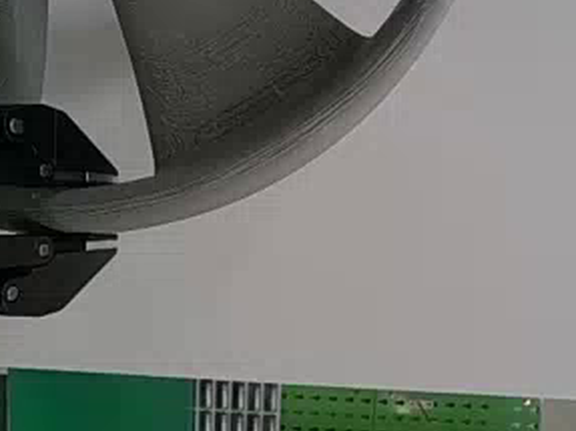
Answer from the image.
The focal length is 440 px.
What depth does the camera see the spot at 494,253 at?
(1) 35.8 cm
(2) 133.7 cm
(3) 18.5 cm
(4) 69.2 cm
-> 1
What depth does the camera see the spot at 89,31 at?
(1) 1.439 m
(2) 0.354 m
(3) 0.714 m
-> 2
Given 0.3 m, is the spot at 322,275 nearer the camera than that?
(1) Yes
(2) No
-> 2
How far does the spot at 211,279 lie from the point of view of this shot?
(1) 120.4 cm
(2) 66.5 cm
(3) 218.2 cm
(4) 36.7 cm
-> 4
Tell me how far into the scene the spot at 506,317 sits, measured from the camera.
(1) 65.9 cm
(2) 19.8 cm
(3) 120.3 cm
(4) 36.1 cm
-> 4
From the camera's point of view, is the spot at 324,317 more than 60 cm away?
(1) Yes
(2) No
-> 2
